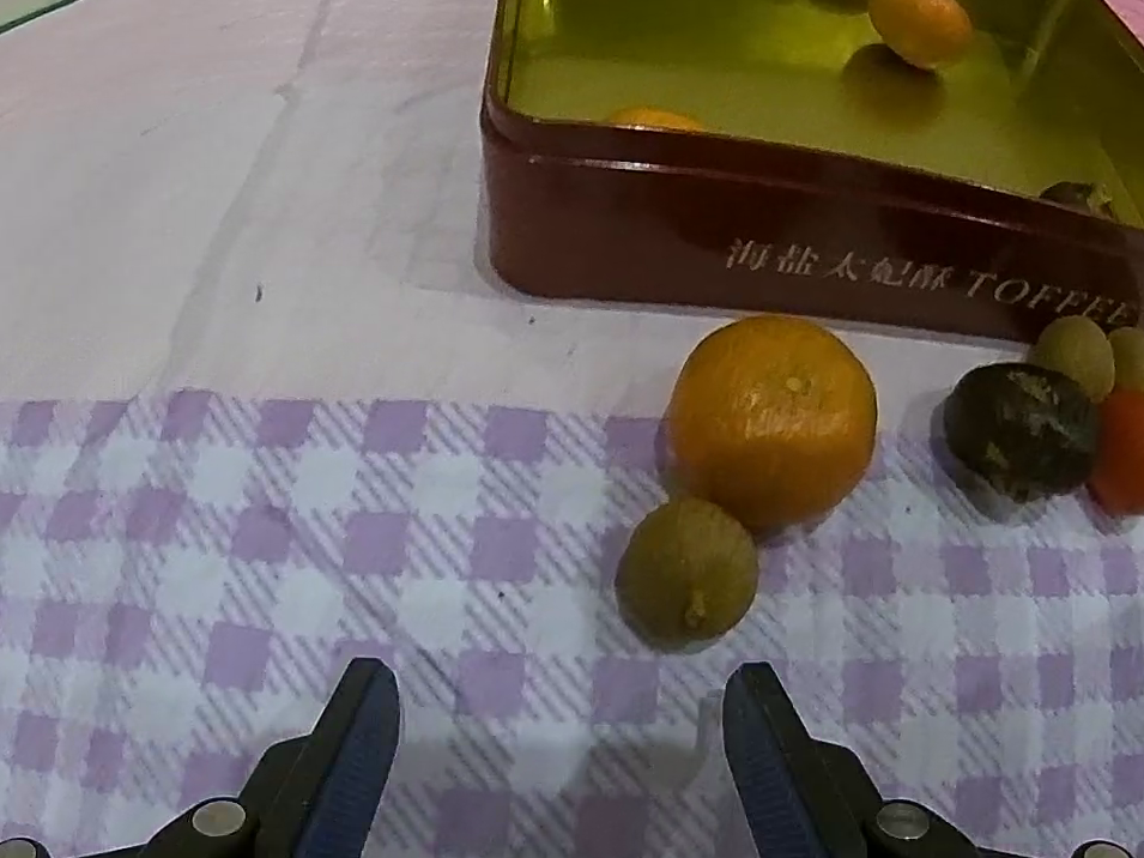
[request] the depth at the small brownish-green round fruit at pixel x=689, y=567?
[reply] Estimated at 12 centimeters.
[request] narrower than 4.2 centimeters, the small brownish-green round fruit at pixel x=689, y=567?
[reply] Yep.
